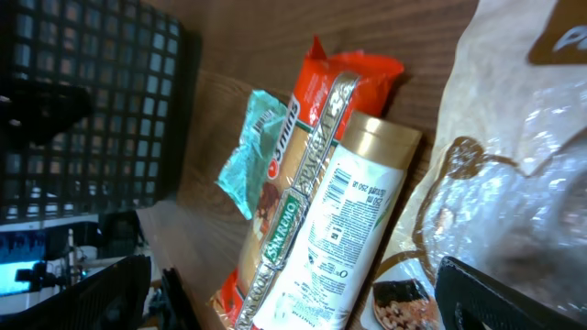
After a horizontal mirror of the image, is the green packet at (243, 173) found to the right or left of the snack pack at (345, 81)?
=> right
Hauling the snack pack over to the green packet at (243, 173), which side of the snack pack is the leading side, right or left?
=> left
